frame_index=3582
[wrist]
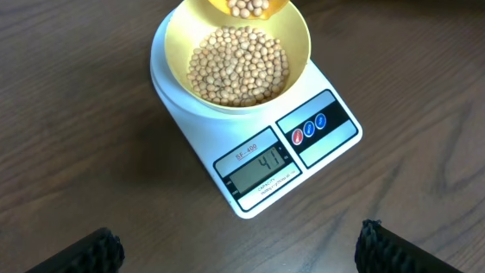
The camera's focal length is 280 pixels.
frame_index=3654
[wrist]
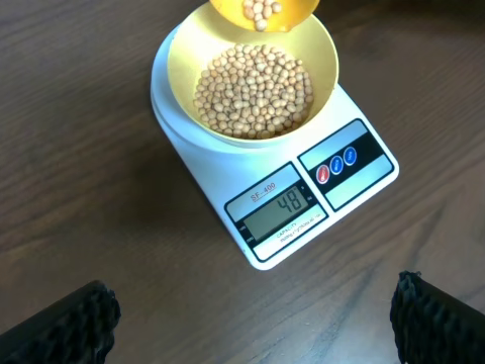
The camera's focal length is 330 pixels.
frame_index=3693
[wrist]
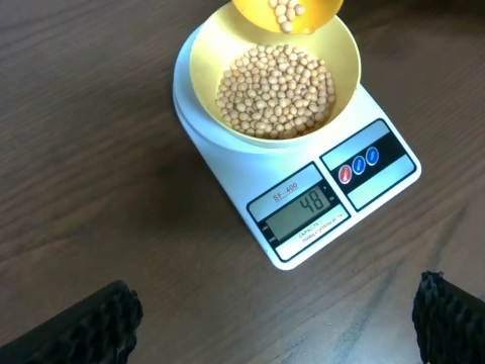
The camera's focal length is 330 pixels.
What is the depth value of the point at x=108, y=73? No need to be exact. 335 mm
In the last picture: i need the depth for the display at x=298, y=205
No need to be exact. 264 mm
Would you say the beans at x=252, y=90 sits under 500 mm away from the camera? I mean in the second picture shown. yes
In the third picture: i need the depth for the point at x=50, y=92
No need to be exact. 333 mm
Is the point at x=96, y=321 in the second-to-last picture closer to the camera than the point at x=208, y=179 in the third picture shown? yes
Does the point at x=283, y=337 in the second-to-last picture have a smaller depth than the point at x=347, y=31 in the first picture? yes
